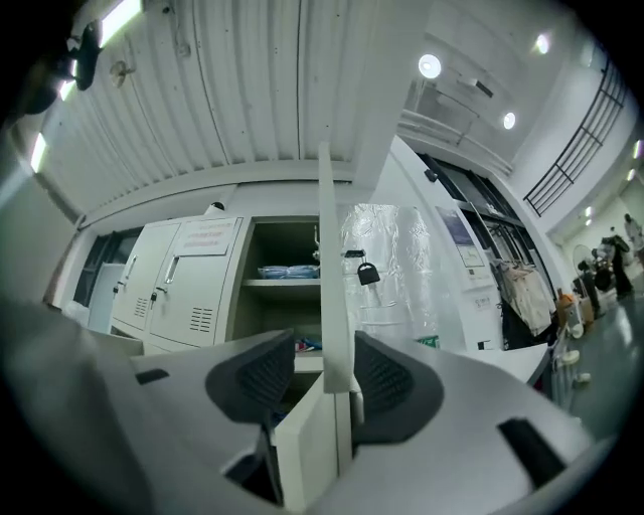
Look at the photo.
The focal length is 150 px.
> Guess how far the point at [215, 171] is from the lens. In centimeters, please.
~121.9 cm.
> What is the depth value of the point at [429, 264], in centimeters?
~51.8 cm.
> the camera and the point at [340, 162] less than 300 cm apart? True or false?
True.
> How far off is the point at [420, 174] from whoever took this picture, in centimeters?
~160.8 cm.
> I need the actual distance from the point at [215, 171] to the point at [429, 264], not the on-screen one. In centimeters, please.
~188.9 cm.
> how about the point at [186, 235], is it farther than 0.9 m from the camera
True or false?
False.
